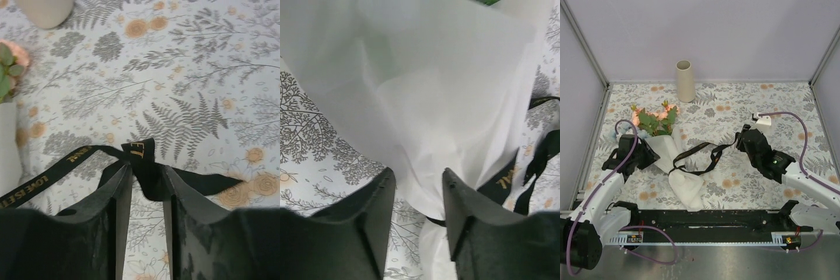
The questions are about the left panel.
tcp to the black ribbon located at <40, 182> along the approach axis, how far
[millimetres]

about 102 millimetres

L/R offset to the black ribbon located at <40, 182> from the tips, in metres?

0.167 metres left

